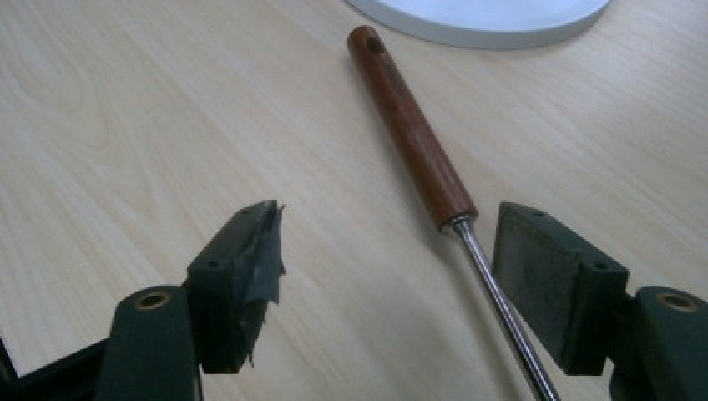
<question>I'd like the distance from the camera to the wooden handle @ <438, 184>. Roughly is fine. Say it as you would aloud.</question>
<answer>one hundred forty millimetres</answer>
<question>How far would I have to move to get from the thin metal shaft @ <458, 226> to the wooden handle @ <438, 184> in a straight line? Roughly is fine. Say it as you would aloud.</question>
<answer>eighteen millimetres</answer>
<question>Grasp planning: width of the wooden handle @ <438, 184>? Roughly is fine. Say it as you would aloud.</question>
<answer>seventeen millimetres</answer>
